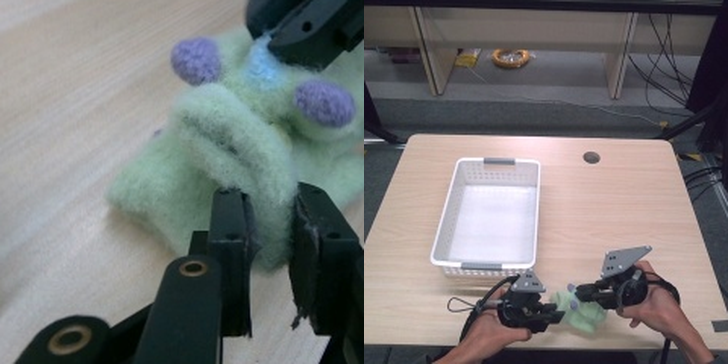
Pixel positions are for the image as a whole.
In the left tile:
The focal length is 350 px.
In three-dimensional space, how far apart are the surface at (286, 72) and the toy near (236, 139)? 2.4 cm.
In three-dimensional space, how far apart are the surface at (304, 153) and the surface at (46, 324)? 9.6 cm.
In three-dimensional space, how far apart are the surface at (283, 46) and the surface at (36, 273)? 10.4 cm.
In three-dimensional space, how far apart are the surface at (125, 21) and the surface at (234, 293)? 16.3 cm.
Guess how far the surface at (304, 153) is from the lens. 10.2 cm.
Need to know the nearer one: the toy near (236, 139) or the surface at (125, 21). The toy near (236, 139).
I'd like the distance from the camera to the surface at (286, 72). 9.0 cm.
